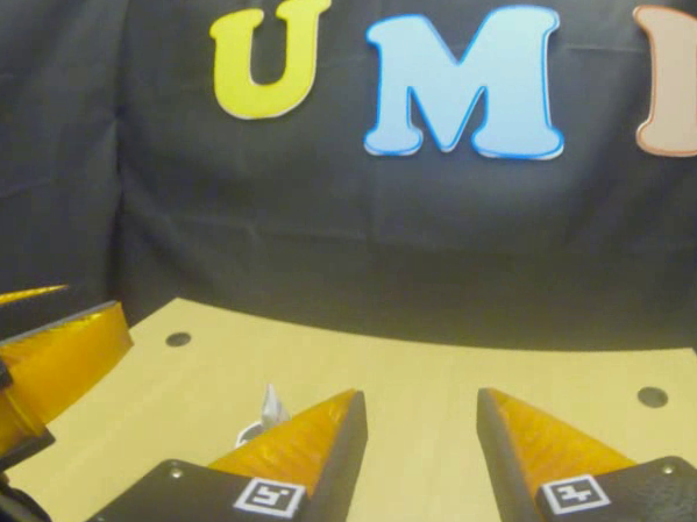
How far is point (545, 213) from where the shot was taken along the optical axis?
0.553 metres

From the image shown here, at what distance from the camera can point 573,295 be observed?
0.590 metres

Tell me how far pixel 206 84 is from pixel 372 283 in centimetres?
62.1

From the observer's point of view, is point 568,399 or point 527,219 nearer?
point 568,399

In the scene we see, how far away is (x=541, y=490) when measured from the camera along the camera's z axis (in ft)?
0.217

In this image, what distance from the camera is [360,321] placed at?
77.1cm

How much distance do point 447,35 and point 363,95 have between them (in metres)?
0.196

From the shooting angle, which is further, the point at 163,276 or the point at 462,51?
the point at 163,276

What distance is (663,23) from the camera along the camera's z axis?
1.106 feet

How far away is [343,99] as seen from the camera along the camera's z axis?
62.6 cm

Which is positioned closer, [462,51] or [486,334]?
[462,51]

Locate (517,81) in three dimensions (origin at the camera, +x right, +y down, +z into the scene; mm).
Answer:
(262, -331, 493)

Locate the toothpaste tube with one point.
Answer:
(272, 407)

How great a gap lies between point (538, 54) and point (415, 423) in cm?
67.9

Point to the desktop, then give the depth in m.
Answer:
(422, 365), 0.600 m

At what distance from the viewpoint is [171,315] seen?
2.554 feet

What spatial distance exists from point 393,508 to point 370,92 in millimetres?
714

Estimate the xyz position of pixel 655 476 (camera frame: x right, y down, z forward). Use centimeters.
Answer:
(7.0, 6.5, 5.3)

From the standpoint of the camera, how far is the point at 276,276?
0.811 meters
